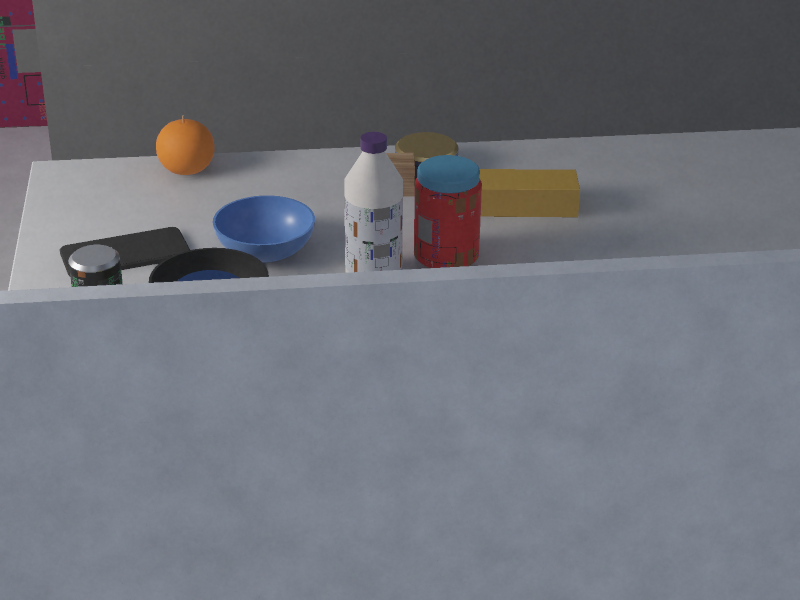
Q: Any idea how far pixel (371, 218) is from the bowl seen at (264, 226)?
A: Around 0.2 metres
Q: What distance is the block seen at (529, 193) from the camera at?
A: Around 1.9 metres
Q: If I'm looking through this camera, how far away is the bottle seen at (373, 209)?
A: Around 1.8 metres
